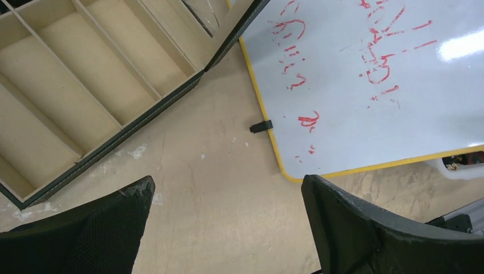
So is the whiteboard at (367, 65) left of the fingers, or right of them?
=> right
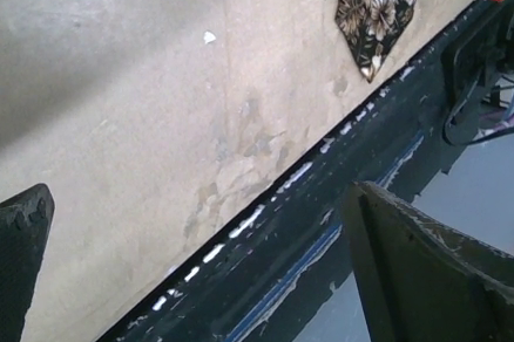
So is the fabric at (376, 9) left of the fingers, or right of them?
=> right
